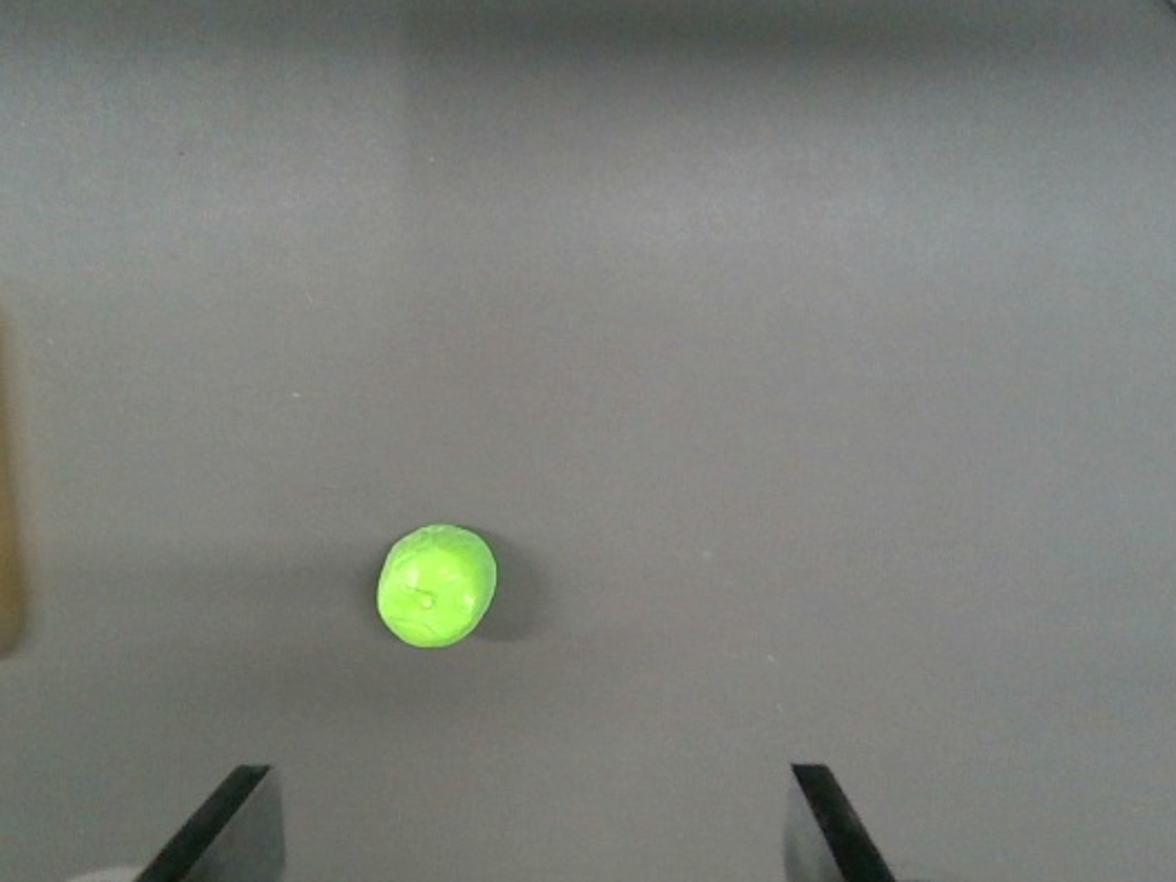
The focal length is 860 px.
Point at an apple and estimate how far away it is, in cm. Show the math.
Location: (437, 586)
Edges: (437, 526), (437, 648)
Apparent span = 648 - 526 = 122 px
Physical span ≈ 7.6 cm
Depth = focal length · physical span / apparent span = 860 · 7.6 / 122 = 53.6 cm
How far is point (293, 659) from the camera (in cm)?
60.0
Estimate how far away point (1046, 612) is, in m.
0.584
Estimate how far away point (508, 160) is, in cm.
53.4
